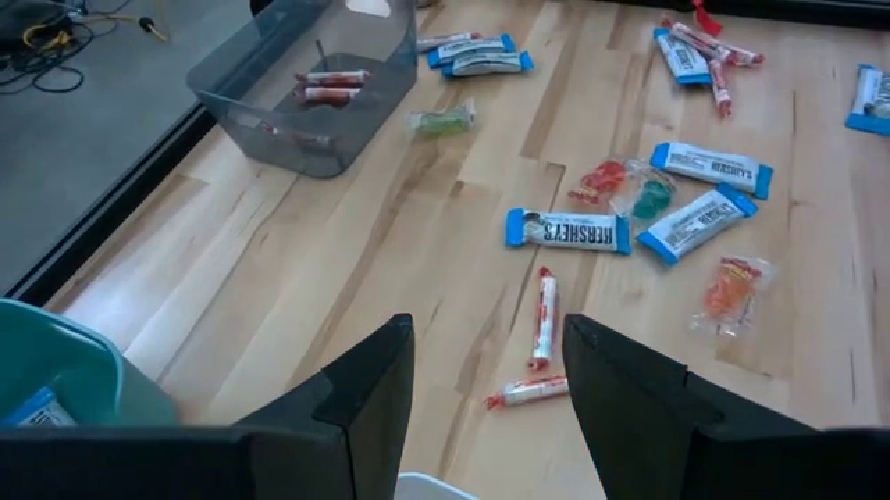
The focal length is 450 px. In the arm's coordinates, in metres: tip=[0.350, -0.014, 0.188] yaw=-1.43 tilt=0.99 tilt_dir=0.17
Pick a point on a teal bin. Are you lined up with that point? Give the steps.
Teal bin: pixel (57, 356)
Where the gripper would land if it went straight down: (483, 480)
Offset right in the picture ~ -0.285 m
Offset up in the picture ~ 0.075 m
Picture right, in the arm's axes = (cos(yaw), sin(yaw)) = (cos(-1.43), sin(-1.43)) = (0.140, -0.990)
Picture up, in the arm's axes = (-sin(yaw), cos(yaw)) = (0.990, 0.140)
Move = offset right * picture right + offset up * picture up = -0.285 * (0.140, -0.990) + 0.075 * (0.990, 0.140) = (0.034, 0.293) m
Target = tip + move = (0.350, -0.014) + (0.034, 0.293) = (0.384, 0.279) m
Distance to move = sqrt(0.034**2 + 0.293**2) = 0.295 m
Lined up (within 0.02 m)? 0.295 >= 0.02, so no
